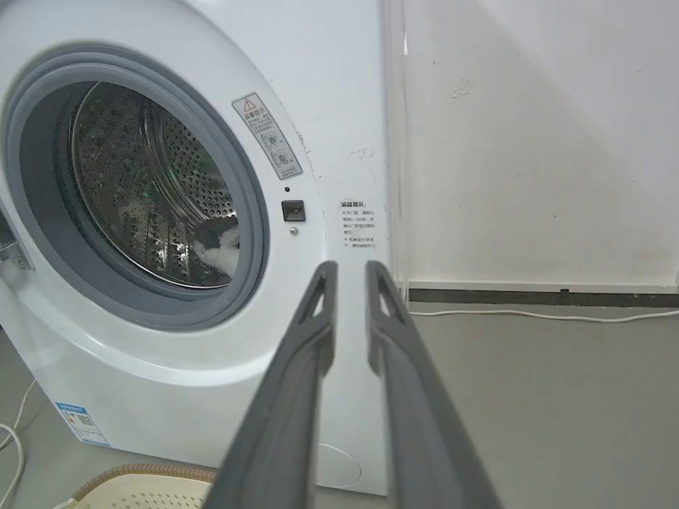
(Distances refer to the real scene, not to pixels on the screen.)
The spot at (117, 357) to the spot at (554, 308), how far? Round it.
Answer: 37 in
How far apart are the spot at (196, 481) and the spot at (413, 141) in real space, point to point? Round it.
Answer: 30 in
Distance, the spot at (652, 184) to the spot at (105, 473)? Round it.
Answer: 44 in
Depth ordering question: the spot at (105, 473) in front of the spot at (652, 184) relative to the camera?
Answer: yes
Relative to the camera, is the spot at (413, 141) farther off than the spot at (196, 481)?
Answer: yes
